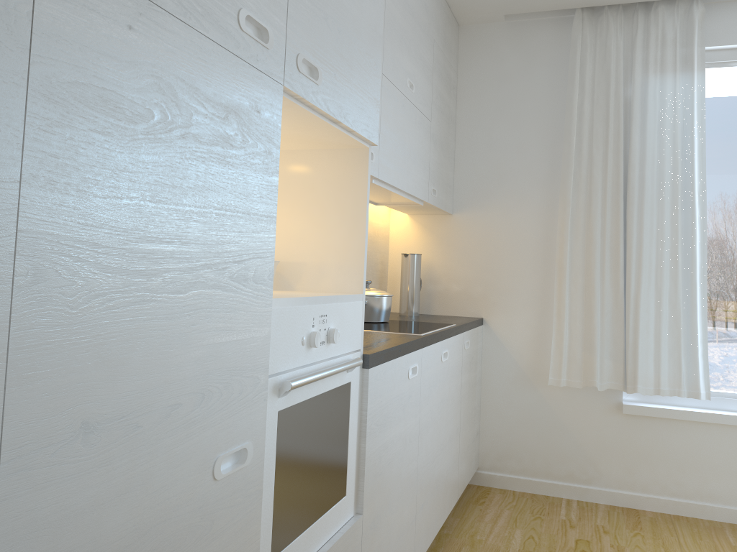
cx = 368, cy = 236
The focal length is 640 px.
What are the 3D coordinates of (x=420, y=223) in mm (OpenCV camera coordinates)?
(316, -77, 3857)

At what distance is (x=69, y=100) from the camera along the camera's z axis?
2.50 ft

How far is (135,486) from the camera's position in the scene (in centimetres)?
89

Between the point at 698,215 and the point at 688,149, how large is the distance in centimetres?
36

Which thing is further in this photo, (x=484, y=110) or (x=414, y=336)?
(x=484, y=110)

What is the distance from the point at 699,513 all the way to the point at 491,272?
161cm

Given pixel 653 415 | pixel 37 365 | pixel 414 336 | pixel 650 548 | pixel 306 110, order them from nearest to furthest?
pixel 37 365, pixel 306 110, pixel 414 336, pixel 650 548, pixel 653 415

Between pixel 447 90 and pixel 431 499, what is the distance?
7.08 feet

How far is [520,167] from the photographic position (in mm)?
3683

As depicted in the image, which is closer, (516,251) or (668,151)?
(668,151)

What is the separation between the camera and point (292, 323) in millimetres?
1385

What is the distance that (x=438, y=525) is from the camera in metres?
2.70

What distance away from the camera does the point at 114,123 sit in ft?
2.73

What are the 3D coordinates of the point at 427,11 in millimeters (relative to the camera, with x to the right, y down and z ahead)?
(289, -1108, 3136)

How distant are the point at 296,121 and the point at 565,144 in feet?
7.82

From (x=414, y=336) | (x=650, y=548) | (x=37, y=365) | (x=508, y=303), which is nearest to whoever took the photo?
(x=37, y=365)

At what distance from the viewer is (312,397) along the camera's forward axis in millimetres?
1491

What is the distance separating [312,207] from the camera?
188 centimetres

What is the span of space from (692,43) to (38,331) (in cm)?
355

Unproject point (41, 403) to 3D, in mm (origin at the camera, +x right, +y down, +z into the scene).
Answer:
(-375, 193, 731)

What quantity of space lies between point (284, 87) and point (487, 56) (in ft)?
9.05

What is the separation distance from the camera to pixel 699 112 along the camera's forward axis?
3369 mm

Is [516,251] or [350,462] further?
[516,251]
